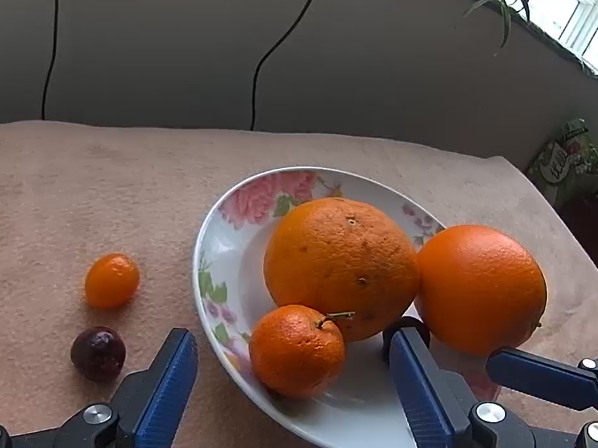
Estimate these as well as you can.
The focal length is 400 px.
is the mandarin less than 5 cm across Yes.
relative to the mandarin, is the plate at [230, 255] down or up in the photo Up.
